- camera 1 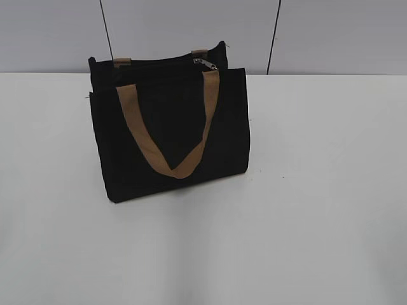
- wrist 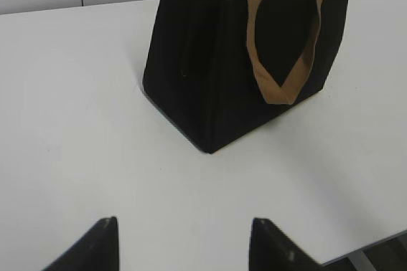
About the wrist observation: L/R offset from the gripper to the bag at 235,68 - 6.0 cm right
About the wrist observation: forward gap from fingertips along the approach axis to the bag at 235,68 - 30.1 cm
